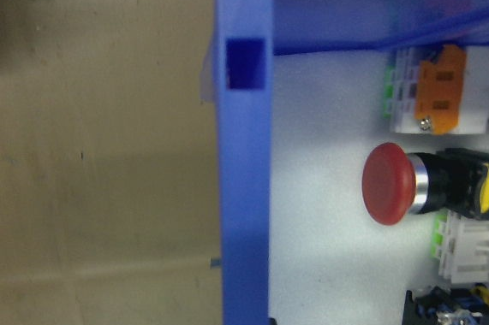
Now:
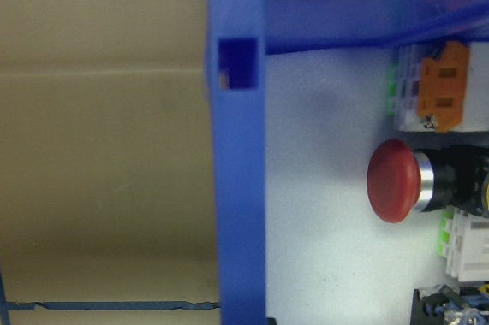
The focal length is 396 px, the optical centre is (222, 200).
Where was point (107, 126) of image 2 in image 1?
out of view
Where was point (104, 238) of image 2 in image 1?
out of view
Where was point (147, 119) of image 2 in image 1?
[7, 323]
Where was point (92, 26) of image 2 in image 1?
out of view
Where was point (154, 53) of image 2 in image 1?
[4, 268]
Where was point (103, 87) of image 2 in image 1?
out of view
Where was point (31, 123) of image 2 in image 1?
out of view
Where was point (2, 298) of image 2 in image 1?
out of view
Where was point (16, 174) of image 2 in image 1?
out of view
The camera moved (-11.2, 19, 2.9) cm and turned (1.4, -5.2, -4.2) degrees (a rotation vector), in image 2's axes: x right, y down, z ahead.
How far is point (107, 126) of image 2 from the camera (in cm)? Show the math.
In image 1: out of view, so can't triangulate
Depth by eye ≈ 36.9 cm
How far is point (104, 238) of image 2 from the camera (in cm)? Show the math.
In image 1: out of view, so can't triangulate
Depth by eye ≈ 39.6 cm
